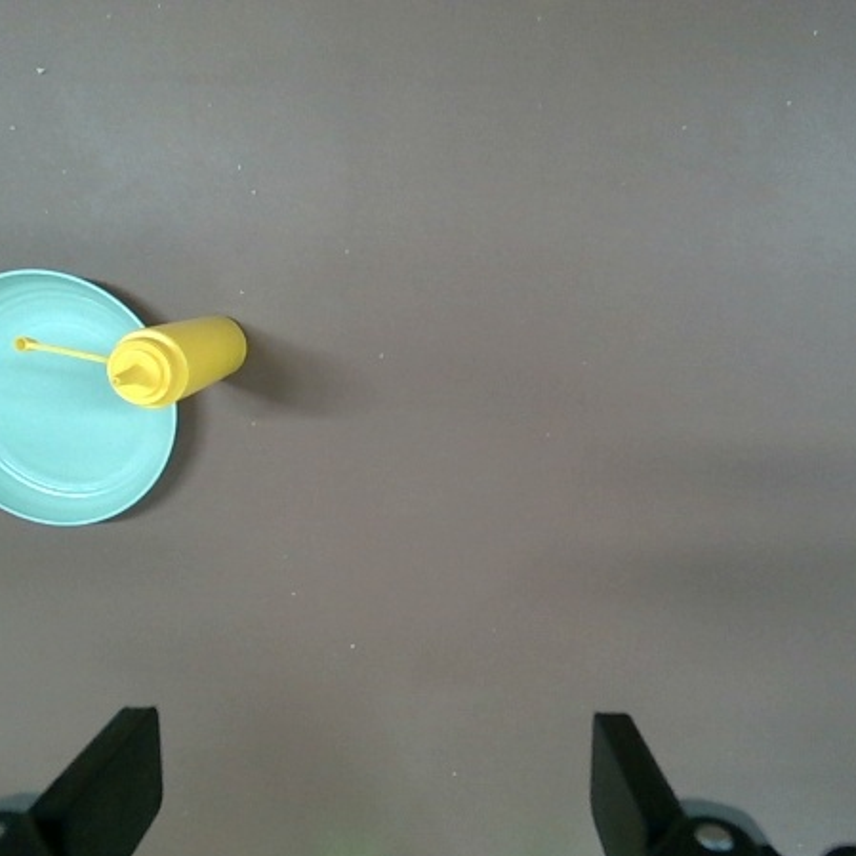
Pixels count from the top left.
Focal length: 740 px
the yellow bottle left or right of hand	left
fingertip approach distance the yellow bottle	28 centimeters
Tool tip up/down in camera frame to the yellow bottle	up
